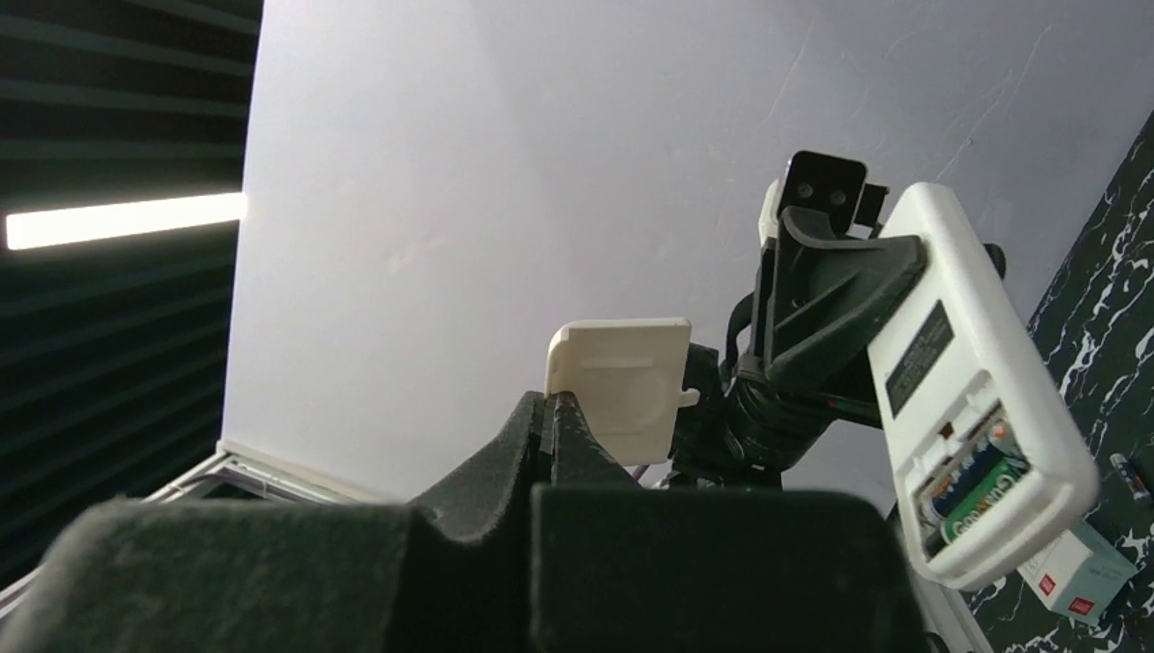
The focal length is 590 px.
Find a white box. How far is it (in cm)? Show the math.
Location: (1075, 574)
Opposite edges: (1046, 607), (1106, 542)
Apparent size = sqrt((1106 - 1046)**2 + (607 - 542)**2) = 88 px
Real size ~ 6.4 cm
Distance from the camera = focal length * real size / apparent size = 590 * 6.4 / 88 = 42.9 cm
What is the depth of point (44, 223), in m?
1.647
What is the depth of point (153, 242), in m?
2.150
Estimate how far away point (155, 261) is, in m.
2.187
